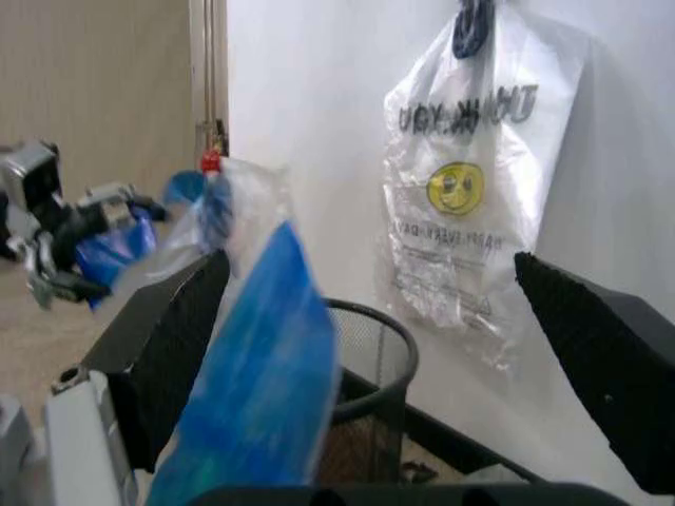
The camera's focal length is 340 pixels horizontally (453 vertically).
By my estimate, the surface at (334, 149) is 0.754 m from the camera.
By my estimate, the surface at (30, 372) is 0.824 m from the camera.
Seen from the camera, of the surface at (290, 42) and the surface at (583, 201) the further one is the surface at (290, 42).
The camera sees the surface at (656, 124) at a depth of 0.391 m.
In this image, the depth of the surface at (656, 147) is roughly 0.392 m.
